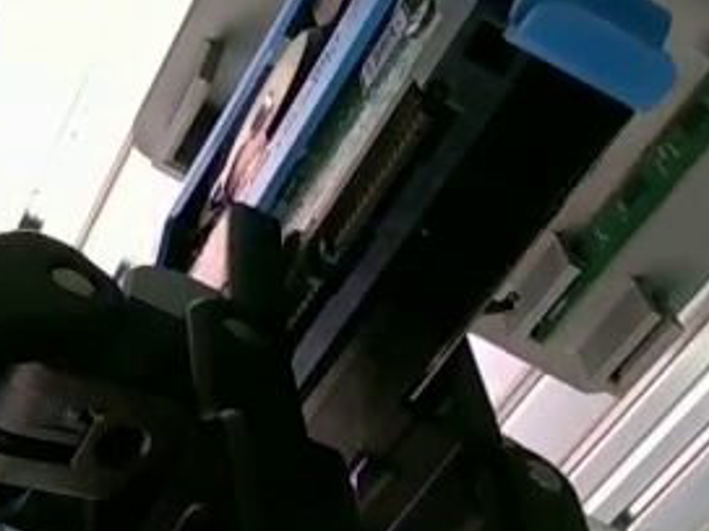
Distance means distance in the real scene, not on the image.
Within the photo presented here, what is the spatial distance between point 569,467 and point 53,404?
362mm

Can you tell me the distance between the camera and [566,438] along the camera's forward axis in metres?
0.43

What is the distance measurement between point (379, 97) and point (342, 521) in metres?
0.07

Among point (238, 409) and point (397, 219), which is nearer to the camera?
point (238, 409)

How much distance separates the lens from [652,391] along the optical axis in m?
0.42

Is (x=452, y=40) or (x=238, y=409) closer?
(x=238, y=409)

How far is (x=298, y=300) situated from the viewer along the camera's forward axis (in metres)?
0.14

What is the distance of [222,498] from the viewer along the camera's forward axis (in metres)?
0.09

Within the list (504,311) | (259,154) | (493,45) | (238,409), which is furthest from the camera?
(504,311)

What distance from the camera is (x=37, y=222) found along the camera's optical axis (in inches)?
15.01

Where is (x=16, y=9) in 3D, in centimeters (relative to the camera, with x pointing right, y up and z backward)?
(-11.3, 8.5, -34.6)

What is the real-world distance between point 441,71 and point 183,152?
23.6cm

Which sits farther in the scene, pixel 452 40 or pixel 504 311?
pixel 504 311

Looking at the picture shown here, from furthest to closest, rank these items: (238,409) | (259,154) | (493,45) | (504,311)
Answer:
(504,311) → (259,154) → (493,45) → (238,409)

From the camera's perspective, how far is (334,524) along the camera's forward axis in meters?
0.09

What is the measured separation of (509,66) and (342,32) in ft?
0.17

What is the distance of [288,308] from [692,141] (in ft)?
0.81

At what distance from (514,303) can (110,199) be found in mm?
151

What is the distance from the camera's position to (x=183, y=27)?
346 mm

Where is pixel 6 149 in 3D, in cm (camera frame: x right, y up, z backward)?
(-12.5, 4.2, -36.8)

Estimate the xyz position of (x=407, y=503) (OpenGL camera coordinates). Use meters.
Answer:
(0.007, -0.031, -0.131)

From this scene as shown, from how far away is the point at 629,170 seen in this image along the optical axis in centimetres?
37.0

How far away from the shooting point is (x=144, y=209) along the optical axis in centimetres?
38.0
